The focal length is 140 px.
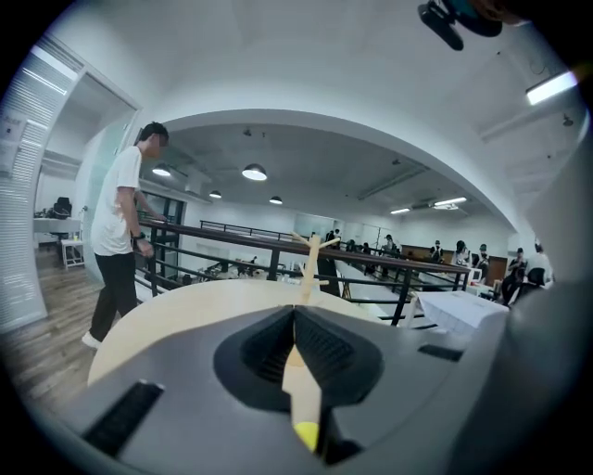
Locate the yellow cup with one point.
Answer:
(308, 433)

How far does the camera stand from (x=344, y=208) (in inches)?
227.59

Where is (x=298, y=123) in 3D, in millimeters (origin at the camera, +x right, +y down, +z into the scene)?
(36, -1084, 1118)

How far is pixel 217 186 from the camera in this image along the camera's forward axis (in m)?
5.42

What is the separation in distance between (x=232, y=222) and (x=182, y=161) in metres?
3.08

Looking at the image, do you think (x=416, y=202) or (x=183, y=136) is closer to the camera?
(x=183, y=136)

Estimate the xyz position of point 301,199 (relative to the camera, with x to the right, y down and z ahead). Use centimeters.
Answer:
(27.1, -155.5, 568.5)

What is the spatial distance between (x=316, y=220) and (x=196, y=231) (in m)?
5.48

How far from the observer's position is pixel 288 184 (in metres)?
5.58

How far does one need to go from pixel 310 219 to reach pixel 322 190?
1359 mm

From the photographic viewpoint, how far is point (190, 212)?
5.57 meters

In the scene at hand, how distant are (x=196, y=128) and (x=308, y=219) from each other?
200.28 inches

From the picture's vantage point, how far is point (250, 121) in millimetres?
1126

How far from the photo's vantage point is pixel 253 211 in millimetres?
5822

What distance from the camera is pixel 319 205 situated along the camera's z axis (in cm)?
574.3

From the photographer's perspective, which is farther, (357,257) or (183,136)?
(183,136)

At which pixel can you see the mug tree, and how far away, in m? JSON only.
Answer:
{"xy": [311, 265], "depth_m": 0.345}

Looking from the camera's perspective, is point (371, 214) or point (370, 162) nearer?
point (370, 162)

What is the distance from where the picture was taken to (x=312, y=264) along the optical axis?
0.34 metres
